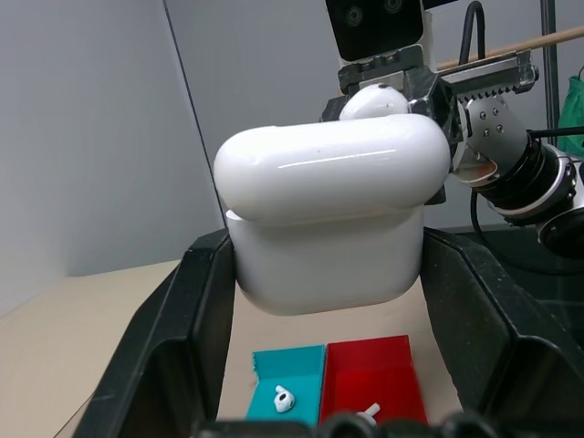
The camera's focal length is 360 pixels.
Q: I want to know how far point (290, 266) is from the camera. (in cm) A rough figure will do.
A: 9
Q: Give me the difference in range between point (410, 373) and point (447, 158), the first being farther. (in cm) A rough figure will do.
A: 24
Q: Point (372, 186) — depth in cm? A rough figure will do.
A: 7
